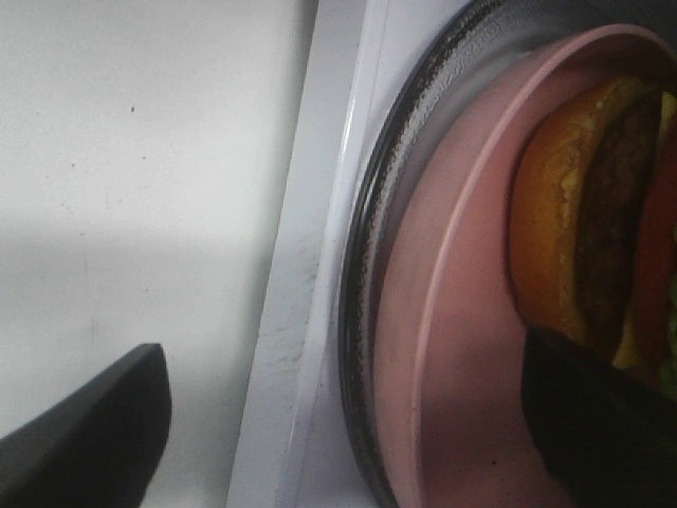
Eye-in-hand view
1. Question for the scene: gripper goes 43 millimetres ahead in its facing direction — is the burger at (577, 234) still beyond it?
yes
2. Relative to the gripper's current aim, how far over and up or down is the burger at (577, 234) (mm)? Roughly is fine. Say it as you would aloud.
right by eighty-two millimetres, then up by eight millimetres
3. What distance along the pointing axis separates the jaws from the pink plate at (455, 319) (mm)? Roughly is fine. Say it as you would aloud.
sixty-eight millimetres
